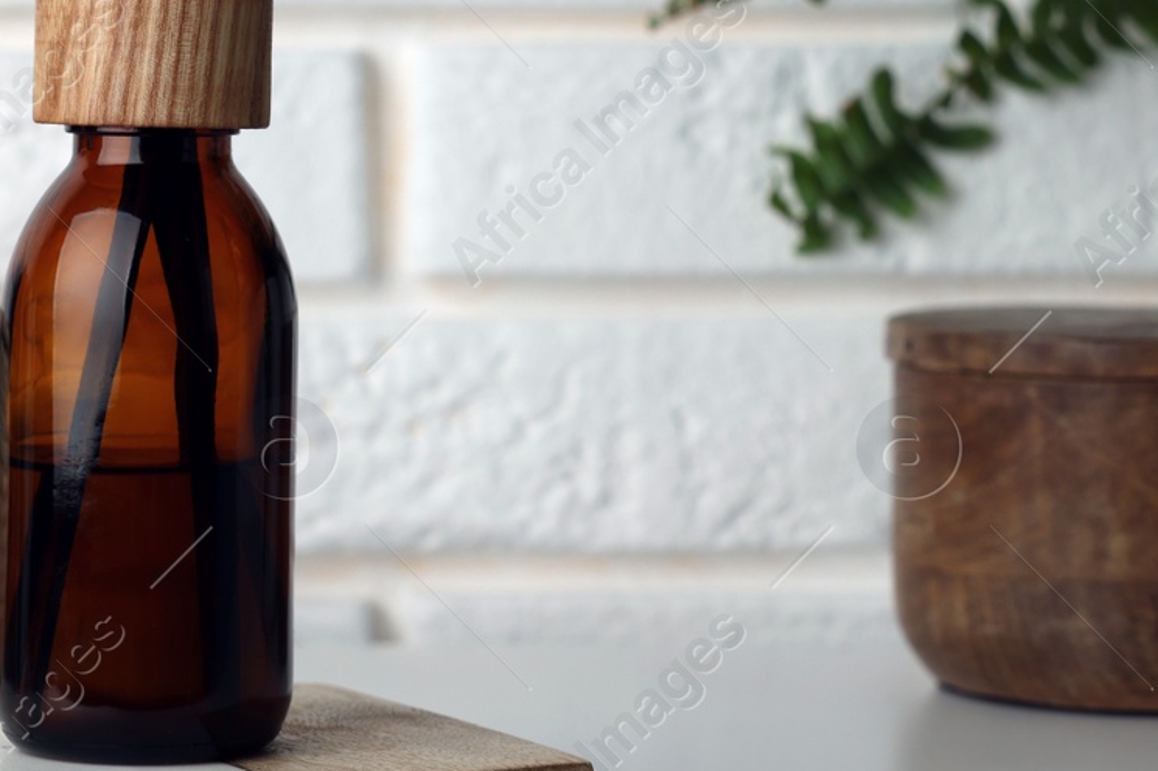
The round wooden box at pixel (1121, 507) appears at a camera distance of 63.6 cm.
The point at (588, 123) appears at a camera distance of 73.4 cm.
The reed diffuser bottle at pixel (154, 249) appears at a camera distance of 54.5 cm.
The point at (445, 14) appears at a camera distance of 73.4 cm.
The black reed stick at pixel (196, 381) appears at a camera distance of 54.6 cm.
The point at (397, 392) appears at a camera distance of 73.4 cm.
